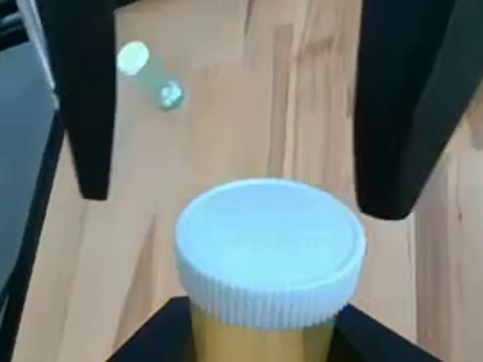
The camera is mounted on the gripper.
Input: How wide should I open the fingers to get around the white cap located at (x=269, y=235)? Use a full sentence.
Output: From the image, the width of the white cap located at (x=269, y=235) is estimated at 2.6 cm.
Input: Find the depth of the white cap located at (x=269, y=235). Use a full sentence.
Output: Relative to the camera, the white cap located at (x=269, y=235) sits at a depth of 8.3 cm.
